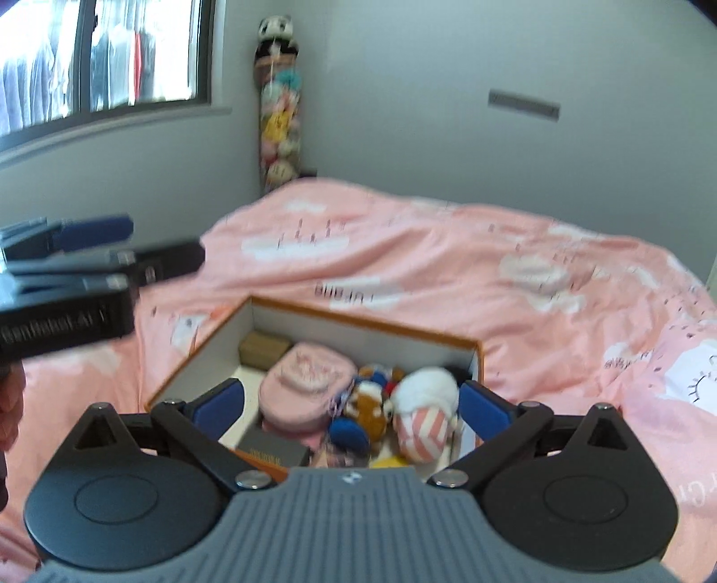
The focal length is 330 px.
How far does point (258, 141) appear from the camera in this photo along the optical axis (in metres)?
1.68

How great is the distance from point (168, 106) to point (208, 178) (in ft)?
1.72

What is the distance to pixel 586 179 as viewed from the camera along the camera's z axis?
152.2 cm

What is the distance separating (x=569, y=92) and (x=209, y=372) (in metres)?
2.20

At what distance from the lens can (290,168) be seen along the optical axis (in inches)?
68.54

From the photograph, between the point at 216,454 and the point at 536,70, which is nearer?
the point at 216,454

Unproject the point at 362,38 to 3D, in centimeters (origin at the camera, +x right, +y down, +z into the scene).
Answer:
(-1.1, -155.0, 144.0)

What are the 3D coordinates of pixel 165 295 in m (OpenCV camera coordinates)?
(-0.351, -0.027, 0.513)

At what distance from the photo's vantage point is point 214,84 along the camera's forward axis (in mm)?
1376

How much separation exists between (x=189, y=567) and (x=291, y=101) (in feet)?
6.48

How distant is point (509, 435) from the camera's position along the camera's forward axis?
7.5 centimetres

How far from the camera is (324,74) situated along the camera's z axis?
1.52 metres

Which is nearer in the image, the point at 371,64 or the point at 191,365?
the point at 191,365

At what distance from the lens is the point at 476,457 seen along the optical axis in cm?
6.6

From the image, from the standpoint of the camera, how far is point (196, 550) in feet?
0.12

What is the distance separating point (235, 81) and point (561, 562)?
2024 mm

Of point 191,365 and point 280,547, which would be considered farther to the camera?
point 191,365

